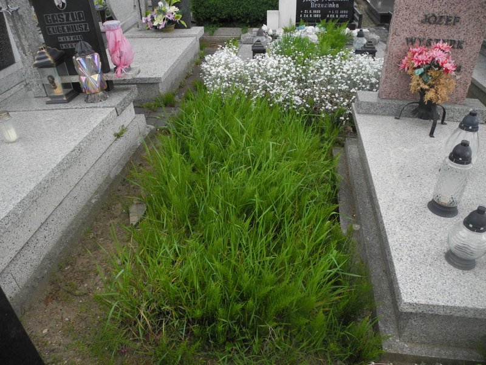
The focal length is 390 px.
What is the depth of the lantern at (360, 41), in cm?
397.4
